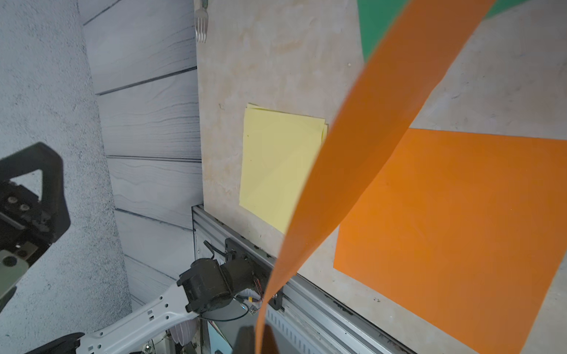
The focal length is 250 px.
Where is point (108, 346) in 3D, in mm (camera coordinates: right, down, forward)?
(-275, 249, 348)

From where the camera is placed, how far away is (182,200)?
0.688 metres

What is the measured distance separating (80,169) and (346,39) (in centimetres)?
66.1

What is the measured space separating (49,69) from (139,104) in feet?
0.627

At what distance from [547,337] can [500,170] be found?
0.131m

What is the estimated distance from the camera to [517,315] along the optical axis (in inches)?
9.05

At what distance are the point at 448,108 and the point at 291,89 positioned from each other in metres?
0.204

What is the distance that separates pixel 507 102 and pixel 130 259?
0.832 meters

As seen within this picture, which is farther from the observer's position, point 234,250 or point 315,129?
point 234,250

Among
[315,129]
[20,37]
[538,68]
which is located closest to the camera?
[538,68]

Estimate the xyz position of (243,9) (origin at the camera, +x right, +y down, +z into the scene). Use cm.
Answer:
(-7.2, -27.0, 43.3)

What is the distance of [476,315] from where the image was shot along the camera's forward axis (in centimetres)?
25.1

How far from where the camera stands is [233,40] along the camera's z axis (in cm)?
46.6

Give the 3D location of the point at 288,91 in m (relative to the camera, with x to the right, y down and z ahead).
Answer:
(0.006, -0.121, 0.386)

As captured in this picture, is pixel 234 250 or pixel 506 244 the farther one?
pixel 234 250

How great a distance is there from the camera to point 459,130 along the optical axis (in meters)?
0.243

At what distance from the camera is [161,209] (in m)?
0.672

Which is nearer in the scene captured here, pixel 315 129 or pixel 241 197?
pixel 315 129

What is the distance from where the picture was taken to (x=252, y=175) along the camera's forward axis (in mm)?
481

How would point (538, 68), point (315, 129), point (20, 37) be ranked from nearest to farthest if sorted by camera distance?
point (538, 68) → point (315, 129) → point (20, 37)

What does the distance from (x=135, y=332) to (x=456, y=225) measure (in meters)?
0.462

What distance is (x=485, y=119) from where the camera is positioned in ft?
0.751

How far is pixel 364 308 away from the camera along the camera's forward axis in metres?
0.342
